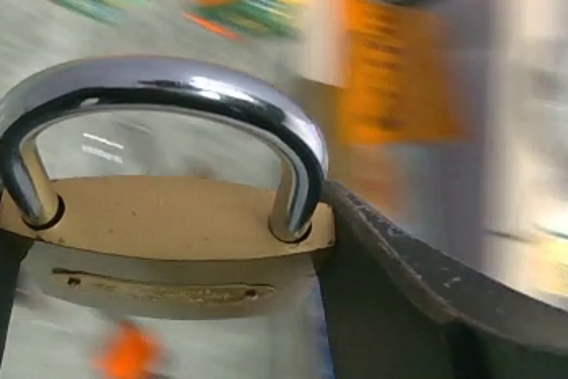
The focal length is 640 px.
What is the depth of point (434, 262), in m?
0.094
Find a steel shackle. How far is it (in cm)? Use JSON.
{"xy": [219, 93], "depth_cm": 9.1}
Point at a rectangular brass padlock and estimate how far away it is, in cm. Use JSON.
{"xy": [139, 245], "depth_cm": 12.4}
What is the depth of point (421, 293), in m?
0.081
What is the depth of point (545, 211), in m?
0.517
